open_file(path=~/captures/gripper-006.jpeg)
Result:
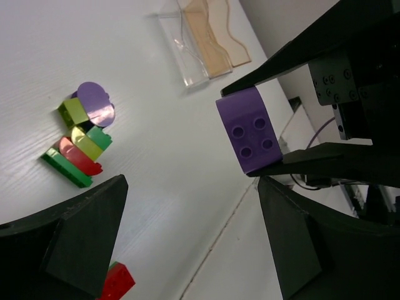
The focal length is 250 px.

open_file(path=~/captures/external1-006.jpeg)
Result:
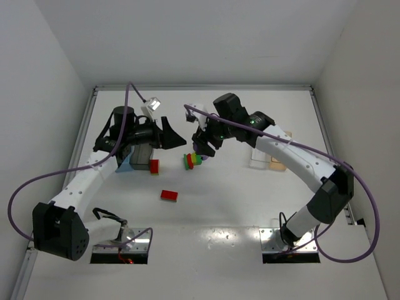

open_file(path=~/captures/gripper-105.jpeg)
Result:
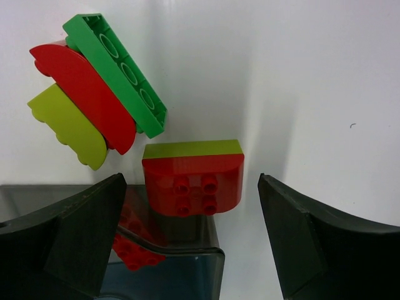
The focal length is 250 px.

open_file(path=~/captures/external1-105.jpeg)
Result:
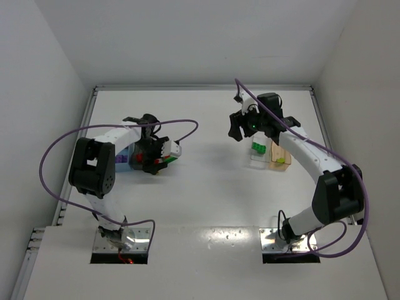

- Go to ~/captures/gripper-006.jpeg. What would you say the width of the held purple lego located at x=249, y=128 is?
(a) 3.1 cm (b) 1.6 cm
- a
